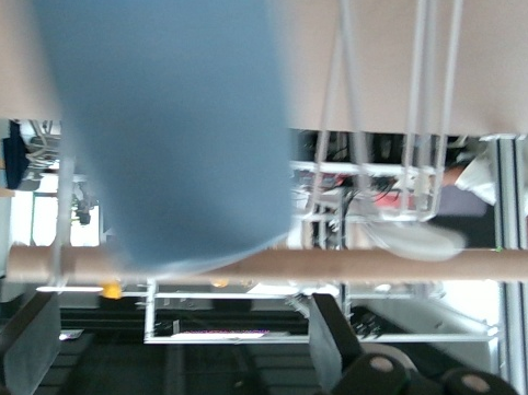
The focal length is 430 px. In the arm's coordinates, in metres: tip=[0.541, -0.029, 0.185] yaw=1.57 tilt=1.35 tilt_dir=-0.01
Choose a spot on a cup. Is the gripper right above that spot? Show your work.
Cup: pixel (153, 76)
Spot straight below the gripper: above the image
Gap right in the image ≈ -0.012 m
Gap up in the image ≈ 0.034 m, after correcting for the viewing angle (in raw pixels, the point is below the landing spot)
Image right, in the arm's axes = (cos(yaw), sin(yaw)) = (cos(1.57), sin(1.57)) = (0.001, 1.000)
Image up, in the arm's axes = (-sin(yaw), cos(yaw)) = (-1.000, 0.001)
Move = gap right × image right + gap up × image up = -0.012 × (0.001, 1.000) + 0.034 × (-1.000, 0.001) = (-0.034, -0.012) m
Goal = tip + move = (0.541, -0.029) + (-0.034, -0.012) = (0.507, -0.041) m
Length of the move = √((-0.034)² + (-0.012)²) = 0.036 m
Lined up (within 0.02 m)? 0.036 ≥ 0.02, so no
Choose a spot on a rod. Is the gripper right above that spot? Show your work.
Rod: pixel (383, 265)
Spot straight below the gripper: above the image
Gap right in the image ≈ 0.077 m
Gap up in the image ≈ 0.000 m
Image right, in the arm's axes = (cos(yaw), sin(yaw)) = (cos(1.57), sin(1.57)) = (0.001, 1.000)
Image up, in the arm's axes = (-sin(yaw), cos(yaw)) = (-1.000, 0.001)
Move = gap right × image right + gap up × image up = 0.077 × (0.001, 1.000) + 0.000 × (-1.000, 0.001) = (0.000, 0.077) m
Goal = tip + move = (0.541, -0.029) + (0.000, 0.077) = (0.541, 0.048) m
Length of the move = √(0.000² + 0.077²) = 0.077 m
Lined up (within 0.02 m)? 0.077 ≥ 0.02, so no
